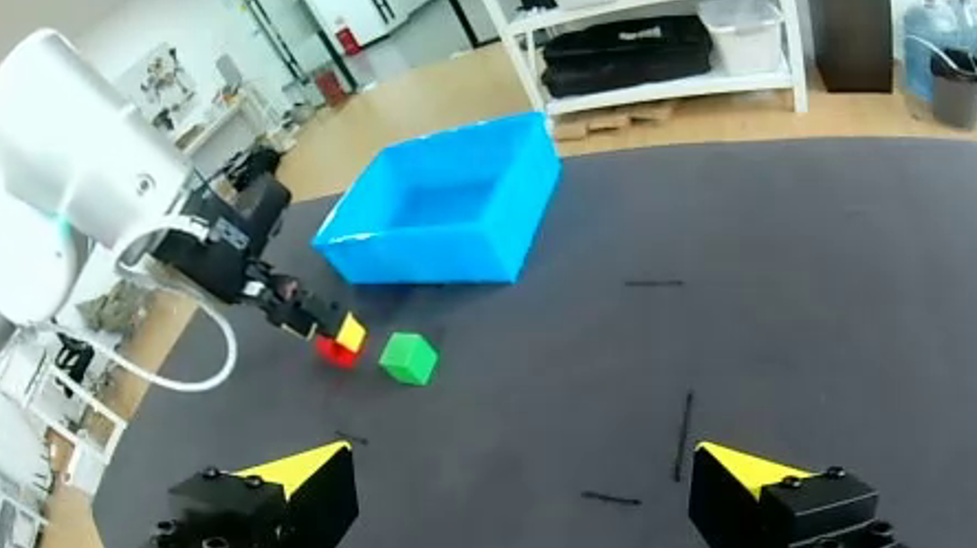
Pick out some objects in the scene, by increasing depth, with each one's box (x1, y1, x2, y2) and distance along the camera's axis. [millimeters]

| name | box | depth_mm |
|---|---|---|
| green cube | [378, 332, 438, 385] | 354 |
| blue plastic bin | [312, 112, 559, 284] | 514 |
| white metal shelf | [546, 64, 794, 117] | 1591 |
| black bag | [541, 15, 713, 97] | 1710 |

